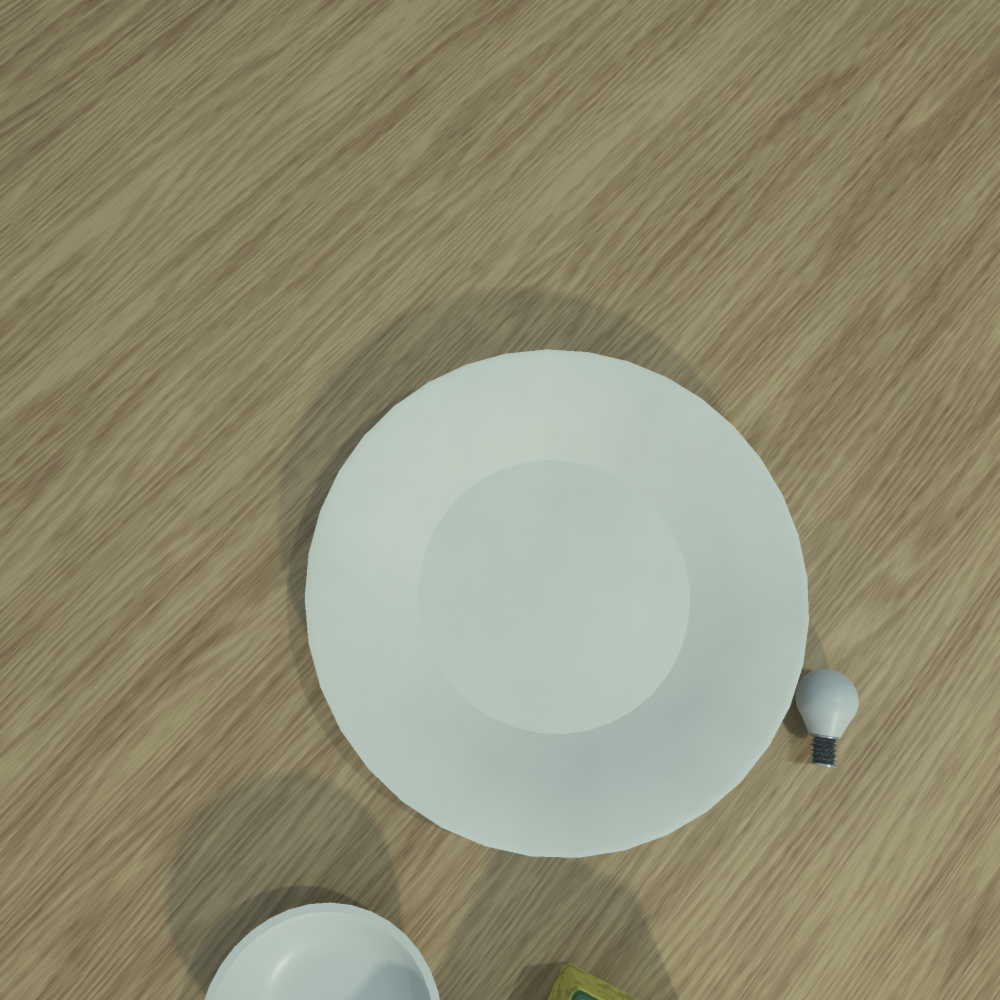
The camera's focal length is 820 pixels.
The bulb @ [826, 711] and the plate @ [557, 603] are 0.115 m apart.
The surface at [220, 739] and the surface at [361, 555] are 0.093 m apart.
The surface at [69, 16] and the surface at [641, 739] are 0.427 m apart.
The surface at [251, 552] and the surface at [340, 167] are 0.186 m apart.
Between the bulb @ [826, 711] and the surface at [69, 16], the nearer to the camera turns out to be the bulb @ [826, 711].
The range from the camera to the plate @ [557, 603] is 0.348 m.
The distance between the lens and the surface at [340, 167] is 0.389 m.
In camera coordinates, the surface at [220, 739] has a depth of 0.332 m.
